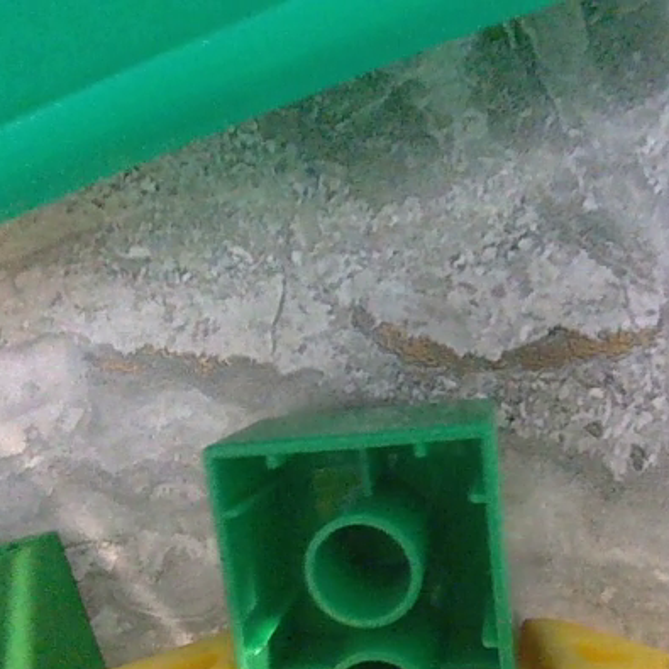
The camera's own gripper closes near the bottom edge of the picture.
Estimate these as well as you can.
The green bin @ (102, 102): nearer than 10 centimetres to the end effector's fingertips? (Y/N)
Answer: Y
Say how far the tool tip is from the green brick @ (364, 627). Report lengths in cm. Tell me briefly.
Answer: approx 1.6 centimetres
